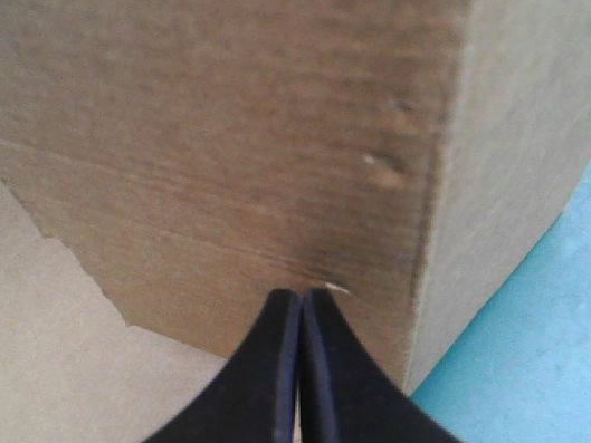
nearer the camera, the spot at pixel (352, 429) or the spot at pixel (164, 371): the spot at pixel (352, 429)
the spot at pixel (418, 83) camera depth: 0.070 meters
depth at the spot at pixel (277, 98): 0.082 meters
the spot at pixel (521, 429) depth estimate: 0.188 meters
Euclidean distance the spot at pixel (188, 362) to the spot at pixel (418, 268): 0.151 meters
